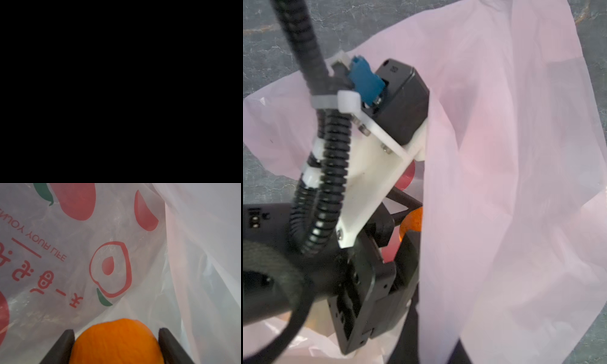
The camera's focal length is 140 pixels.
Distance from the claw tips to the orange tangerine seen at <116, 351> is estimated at 2.6 centimeters.
